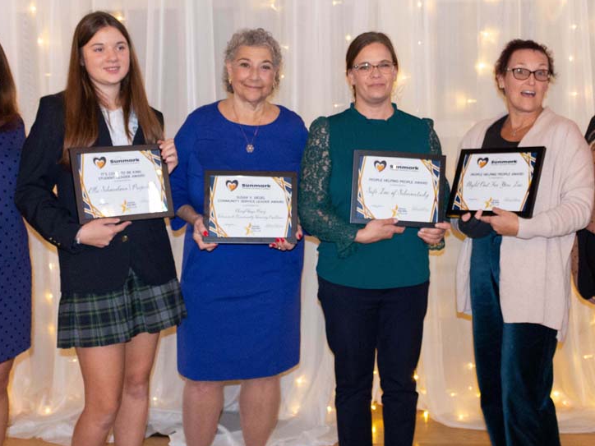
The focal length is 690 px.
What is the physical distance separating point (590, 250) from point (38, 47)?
9.29ft

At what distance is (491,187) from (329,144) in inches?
22.7

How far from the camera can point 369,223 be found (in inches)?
93.5

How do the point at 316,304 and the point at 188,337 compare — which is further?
the point at 316,304

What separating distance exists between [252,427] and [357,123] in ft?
4.28

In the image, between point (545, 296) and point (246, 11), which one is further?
point (246, 11)

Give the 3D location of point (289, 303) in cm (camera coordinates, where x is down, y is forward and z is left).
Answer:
(32, 271, 3)

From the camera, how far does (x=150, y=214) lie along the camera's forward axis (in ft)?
7.37

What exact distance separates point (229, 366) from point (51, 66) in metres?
1.90

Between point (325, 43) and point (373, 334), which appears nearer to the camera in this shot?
point (373, 334)

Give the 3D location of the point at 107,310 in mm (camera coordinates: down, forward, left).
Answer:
(284, 2267, 619)

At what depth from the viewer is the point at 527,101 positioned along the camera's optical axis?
2.35 metres

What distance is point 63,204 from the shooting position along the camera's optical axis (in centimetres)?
228

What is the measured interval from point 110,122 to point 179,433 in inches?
67.1

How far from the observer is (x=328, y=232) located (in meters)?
2.43

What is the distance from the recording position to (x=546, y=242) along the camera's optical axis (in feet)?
7.58

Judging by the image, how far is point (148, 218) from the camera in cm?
231

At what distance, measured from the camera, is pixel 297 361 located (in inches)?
111

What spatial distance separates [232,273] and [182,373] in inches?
18.0

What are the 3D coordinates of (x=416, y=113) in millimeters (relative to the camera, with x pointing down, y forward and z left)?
(-567, 3581, -617)

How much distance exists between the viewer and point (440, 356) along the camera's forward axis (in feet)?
11.9
